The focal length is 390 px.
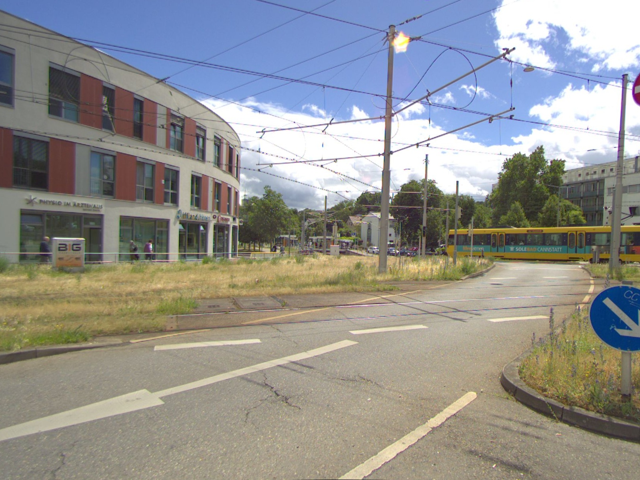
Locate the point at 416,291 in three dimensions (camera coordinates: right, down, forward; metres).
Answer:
(2.83, 1.45, 11.41)

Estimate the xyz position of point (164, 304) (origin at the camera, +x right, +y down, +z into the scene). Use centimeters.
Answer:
(-331, 133, 865)

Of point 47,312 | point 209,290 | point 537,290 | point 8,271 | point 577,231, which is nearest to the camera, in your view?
point 47,312

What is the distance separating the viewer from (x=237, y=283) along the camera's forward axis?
12.8 m

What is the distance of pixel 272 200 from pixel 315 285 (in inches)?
1356

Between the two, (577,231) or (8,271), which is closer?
(8,271)

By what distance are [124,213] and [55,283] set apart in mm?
15555

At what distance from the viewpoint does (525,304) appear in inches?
365

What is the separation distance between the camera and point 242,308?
865cm

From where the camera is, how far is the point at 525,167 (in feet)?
241

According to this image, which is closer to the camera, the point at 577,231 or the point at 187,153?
the point at 187,153

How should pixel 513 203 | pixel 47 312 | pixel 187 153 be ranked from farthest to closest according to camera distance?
pixel 513 203, pixel 187 153, pixel 47 312

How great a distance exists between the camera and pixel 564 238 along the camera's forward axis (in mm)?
36380

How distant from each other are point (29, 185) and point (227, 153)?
20.2m

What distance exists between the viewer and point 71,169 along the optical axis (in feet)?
77.9

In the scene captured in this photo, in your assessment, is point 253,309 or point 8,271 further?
point 8,271

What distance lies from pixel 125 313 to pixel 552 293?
36.6 ft

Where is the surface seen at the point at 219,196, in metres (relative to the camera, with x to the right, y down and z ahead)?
(-9.55, -3.95, 38.16)

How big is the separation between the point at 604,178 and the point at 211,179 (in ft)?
227

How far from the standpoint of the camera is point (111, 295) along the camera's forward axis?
34.2 ft

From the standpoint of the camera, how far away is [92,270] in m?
16.9

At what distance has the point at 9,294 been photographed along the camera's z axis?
1029 cm

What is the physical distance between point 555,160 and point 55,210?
7840 centimetres
